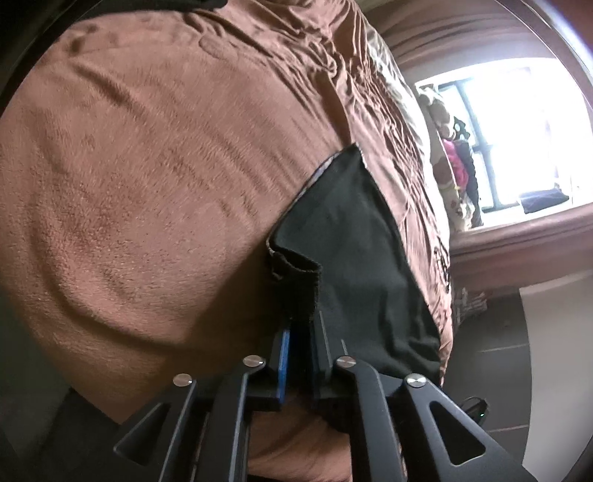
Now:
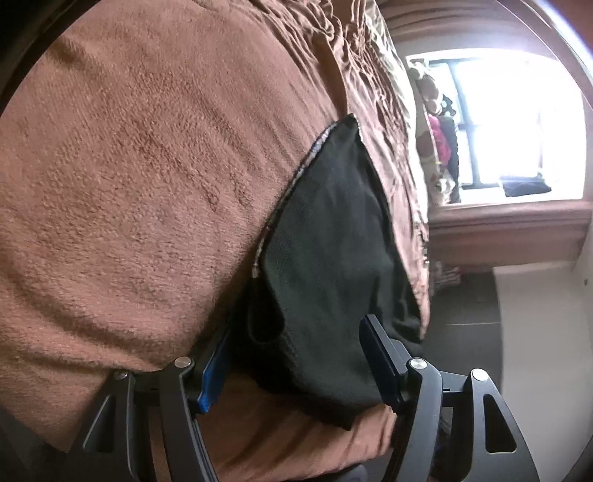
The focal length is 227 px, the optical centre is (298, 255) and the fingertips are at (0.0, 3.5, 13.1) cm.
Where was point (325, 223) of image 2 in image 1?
[325, 238]
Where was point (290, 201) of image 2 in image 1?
[290, 214]
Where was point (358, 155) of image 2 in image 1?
[363, 181]
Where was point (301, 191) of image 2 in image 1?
[300, 207]
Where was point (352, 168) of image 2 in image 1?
[356, 191]
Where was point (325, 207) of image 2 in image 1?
[326, 222]
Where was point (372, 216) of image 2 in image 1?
[379, 236]
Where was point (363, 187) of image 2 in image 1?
[368, 209]
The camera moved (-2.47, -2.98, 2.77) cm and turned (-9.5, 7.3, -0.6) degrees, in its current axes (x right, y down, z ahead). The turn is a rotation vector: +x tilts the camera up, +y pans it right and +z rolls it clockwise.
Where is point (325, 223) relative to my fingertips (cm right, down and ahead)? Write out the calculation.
Same point in image 1: (325, 238)
Lens distortion: small
With the camera's turn undone = (325, 238) rotated by (9.5, -7.3, 0.6) degrees = (297, 200)
Disparity in x = 297 − 325 = -28 px
Pixels from centre = 297 − 298 = -1 px
Depth = (focal length × move right − pixels from centre × move ahead) ÷ disparity = (227 × (-2.47) − (-1) × 2.77) ÷ (-28) = (-560.69 − (-2.77)) ÷ (-28) = -557.92 ÷ (-28) = 19.9 cm
Right of the camera = (x − centre x) × depth ÷ focal length = (325 − 298) × 19.9 ÷ 227 = 2.4 cm
Down from the camera = (y − centre y) × depth ÷ focal length = (223 − 255) × 19.9 ÷ 227 = -2.8 cm
From the fingertips = (right, down, depth) − fingertips = (2.4, -2.8, 19.9) − (0.0, 3.5, 13.1) = (2.4, -6.3, 6.8) cm
Between the fingers? no
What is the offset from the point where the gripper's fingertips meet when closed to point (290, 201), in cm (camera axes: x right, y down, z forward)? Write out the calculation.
Same point in image 1: (290, 214)
Lens distortion: small
With the camera's turn undone = (290, 214) rotated by (9.5, -7.3, 0.6) degrees = (260, 172)
Disparity in x = 260 − 290 = -30 px
Pixels from centre = 260 − 298 = -38 px
Depth = (focal length × move right − pixels from centre × move ahead) ÷ disparity = (227 × (-2.47) − (-38) × 2.77) ÷ (-30) = (-560.69 − (-105.26)) ÷ (-30) = -455.43 ÷ (-30) = 15.2 cm
Right of the camera = (x − centre x) × depth ÷ focal length = (290 − 298) × 15.2 ÷ 227 = -0.5 cm
Down from the camera = (y − centre y) × depth ÷ focal length = (201 − 255) × 15.2 ÷ 227 = -3.6 cm
From the fingertips = (right, down, depth) − fingertips = (-0.5, -3.6, 15.2) − (0.0, 3.5, 13.1) = (-0.5, -7.1, 2.1) cm
Between the fingers? no
